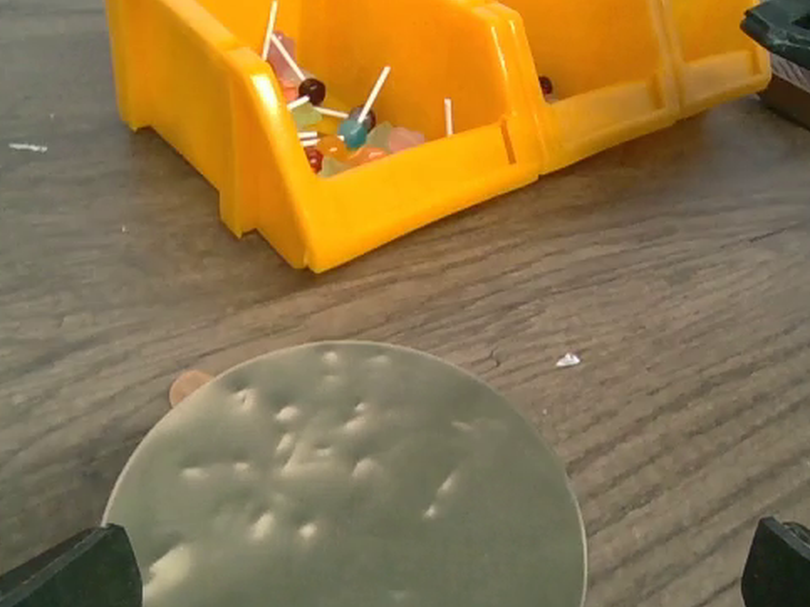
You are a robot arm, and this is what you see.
With respect to the fingertips, the round lid shows up on the left side of the frame.
The gripper backs away from the bin near column 351, row 7 by moving to the right.
Pushing the round lid to the bin near column 351, row 7 moves it, in depth from the camera, farther
The vertical direction in the picture that takes the bin near column 351, row 7 to the round lid is down.
